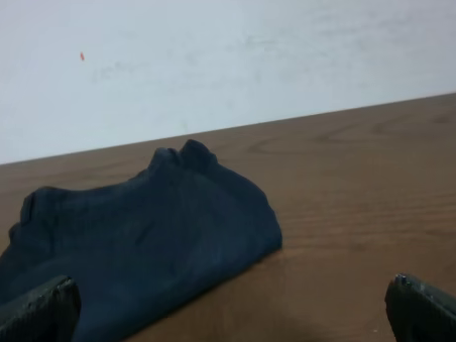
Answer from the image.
> how far sideways is the navy fabric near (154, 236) from the tool tip
Give it in centimeters. Format: JSON Positive means left.
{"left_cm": 7.8}
